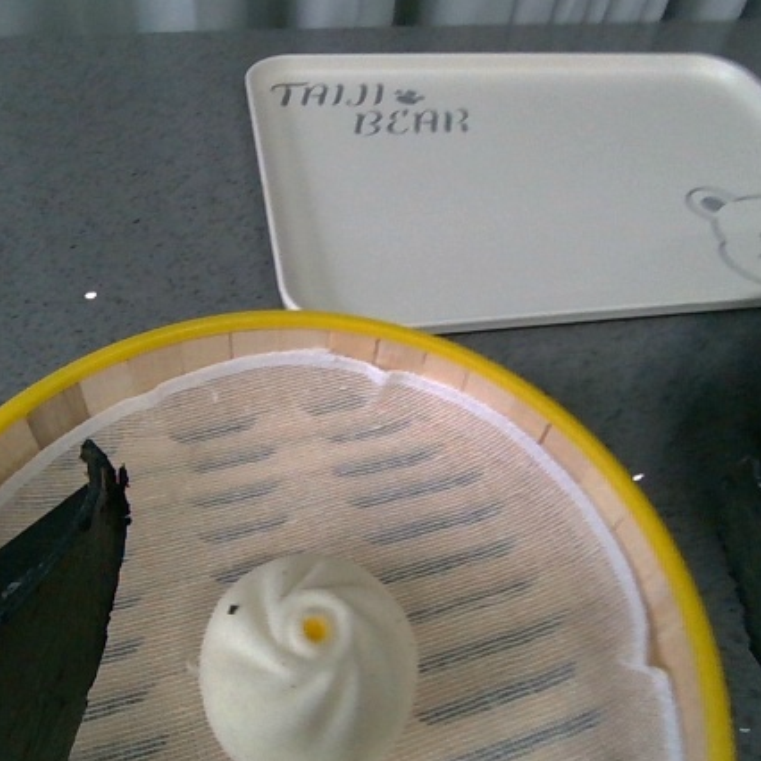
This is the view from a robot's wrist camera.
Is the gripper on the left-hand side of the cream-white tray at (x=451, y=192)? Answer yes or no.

Yes.

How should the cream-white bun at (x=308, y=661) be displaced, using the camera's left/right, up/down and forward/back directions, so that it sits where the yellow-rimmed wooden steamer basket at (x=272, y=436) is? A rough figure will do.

Left: 1 in / up: 2 in / forward: 3 in.

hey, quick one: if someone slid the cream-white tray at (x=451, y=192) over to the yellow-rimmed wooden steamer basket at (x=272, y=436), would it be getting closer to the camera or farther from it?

Closer.

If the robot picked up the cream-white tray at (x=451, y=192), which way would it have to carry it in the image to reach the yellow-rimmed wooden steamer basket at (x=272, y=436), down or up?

Down.

